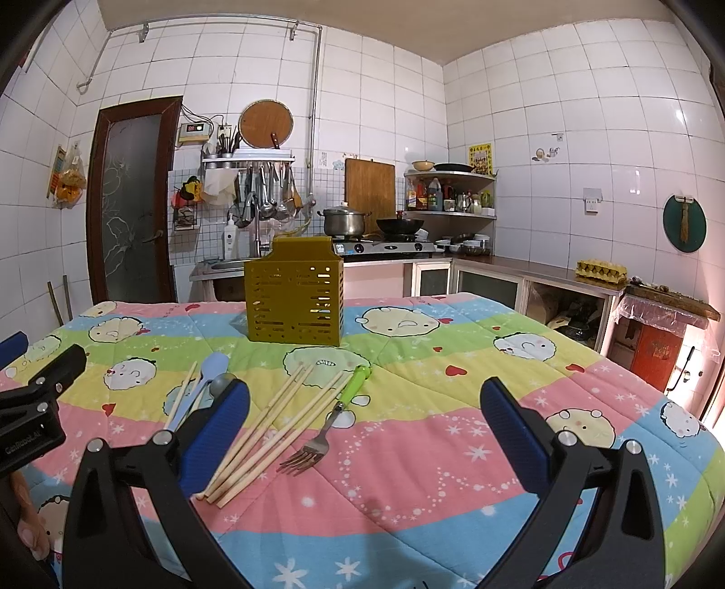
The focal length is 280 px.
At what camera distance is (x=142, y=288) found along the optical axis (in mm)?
1380

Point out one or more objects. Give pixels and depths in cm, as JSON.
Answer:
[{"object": "yellow slotted utensil holder", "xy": [295, 292], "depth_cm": 41.3}, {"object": "pot", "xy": [345, 222], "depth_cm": 154.3}, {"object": "egg tray", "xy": [601, 270], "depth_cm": 110.2}, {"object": "light blue spoon", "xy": [204, 381], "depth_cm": 28.9}, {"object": "striped cartoon quilt", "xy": [446, 446], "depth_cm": 20.8}, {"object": "green-handled fork", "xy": [333, 415], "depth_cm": 25.7}]

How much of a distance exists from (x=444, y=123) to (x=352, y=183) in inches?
48.78

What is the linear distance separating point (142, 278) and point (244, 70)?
5.114ft

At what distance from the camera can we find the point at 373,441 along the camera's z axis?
0.22 metres

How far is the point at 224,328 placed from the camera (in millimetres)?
462

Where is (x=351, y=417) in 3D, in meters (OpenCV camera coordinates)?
(-0.011, 0.116, 0.252)

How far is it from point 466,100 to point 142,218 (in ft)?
9.05

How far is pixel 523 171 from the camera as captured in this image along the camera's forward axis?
5.588ft

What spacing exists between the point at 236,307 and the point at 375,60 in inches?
93.89

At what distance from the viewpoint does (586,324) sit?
115.9cm

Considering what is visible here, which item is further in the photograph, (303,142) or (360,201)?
(360,201)

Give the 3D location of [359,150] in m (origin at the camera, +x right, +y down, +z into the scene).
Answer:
(-0.032, -1.105, 1.893)

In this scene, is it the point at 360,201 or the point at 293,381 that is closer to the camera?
the point at 293,381

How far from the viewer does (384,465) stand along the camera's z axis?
19.2 cm

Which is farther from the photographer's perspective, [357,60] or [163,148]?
[357,60]

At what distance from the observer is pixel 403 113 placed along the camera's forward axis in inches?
78.54

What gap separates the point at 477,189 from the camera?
80.52 inches
